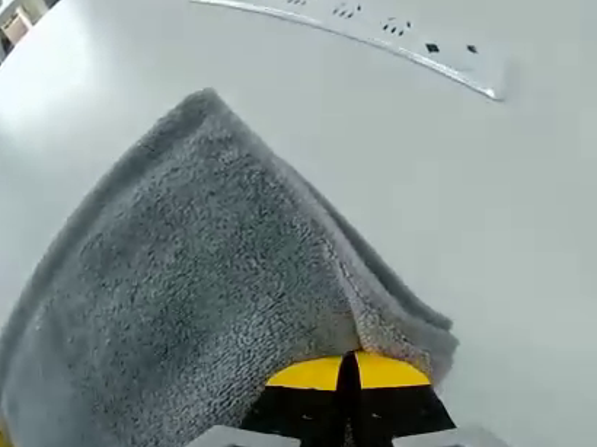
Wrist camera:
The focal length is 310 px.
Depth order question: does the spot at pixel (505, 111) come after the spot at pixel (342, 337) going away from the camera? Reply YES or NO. YES
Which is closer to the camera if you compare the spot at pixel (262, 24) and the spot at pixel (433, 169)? the spot at pixel (433, 169)
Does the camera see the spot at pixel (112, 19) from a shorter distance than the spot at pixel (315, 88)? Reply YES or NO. NO
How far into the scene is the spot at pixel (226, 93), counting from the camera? 17.4 centimeters
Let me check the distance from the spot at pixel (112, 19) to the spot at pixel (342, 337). 37.9 centimeters
